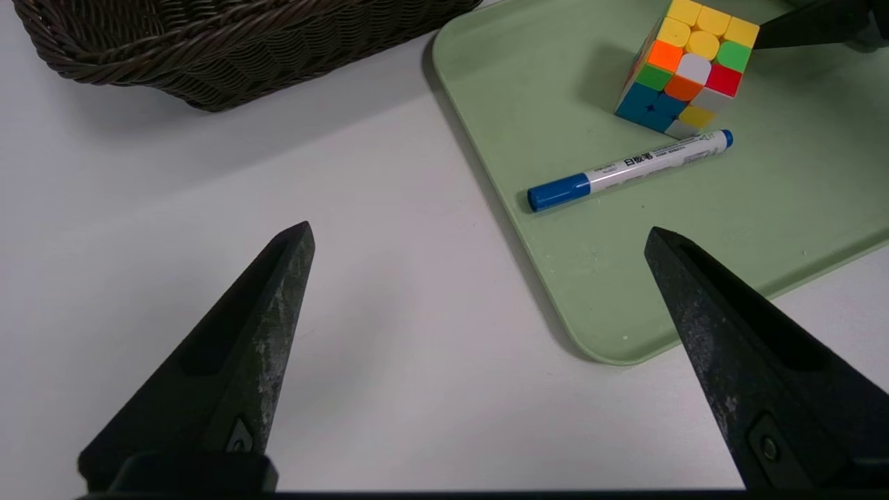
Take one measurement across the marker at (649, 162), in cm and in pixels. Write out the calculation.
True size ≈ 14.5 cm
Endpoints: (529, 201), (732, 136)
Size in the image = sqrt((732 - 529)^2 + (201 - 136)^2) = 213 px
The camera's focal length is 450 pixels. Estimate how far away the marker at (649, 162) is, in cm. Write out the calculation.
Depth = focal length * true size / size in the image = 450 * 14.5 / 213 = 30.6 cm
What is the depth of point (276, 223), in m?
0.300
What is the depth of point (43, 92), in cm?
32.9
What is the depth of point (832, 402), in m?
0.068
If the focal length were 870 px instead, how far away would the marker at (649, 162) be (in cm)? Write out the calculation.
Depth = focal length * true size / size in the image = 870 * 14.5 / 213 = 59.2 cm
